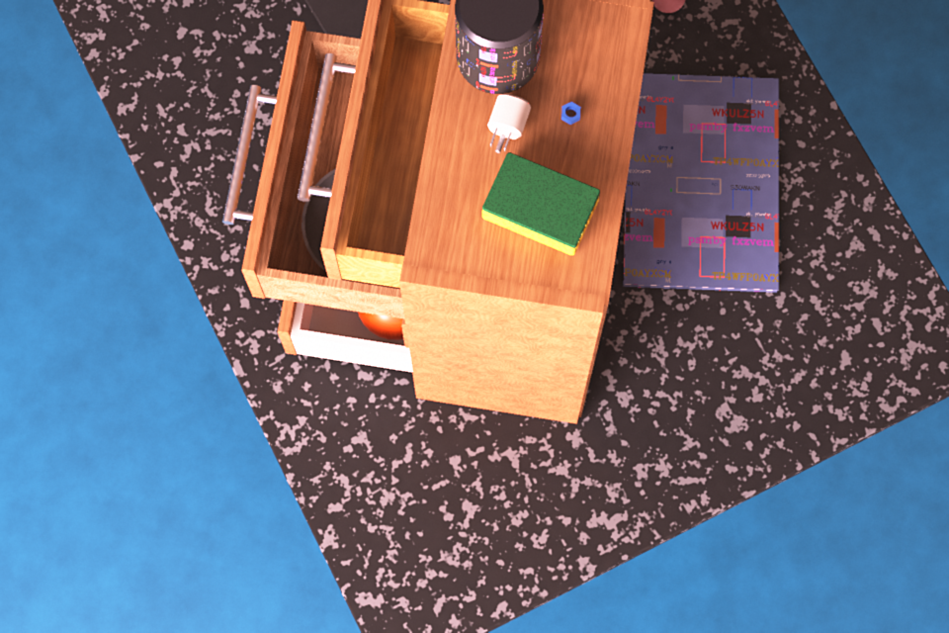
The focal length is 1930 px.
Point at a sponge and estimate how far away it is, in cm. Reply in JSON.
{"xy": [541, 203], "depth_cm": 165.0}
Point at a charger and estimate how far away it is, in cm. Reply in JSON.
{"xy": [508, 119], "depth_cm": 167.1}
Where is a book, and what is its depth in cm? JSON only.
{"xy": [703, 185], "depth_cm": 215.9}
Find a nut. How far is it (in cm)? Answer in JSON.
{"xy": [569, 119], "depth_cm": 169.0}
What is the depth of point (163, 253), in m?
2.90
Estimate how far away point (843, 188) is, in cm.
216.8
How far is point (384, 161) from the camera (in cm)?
180.4
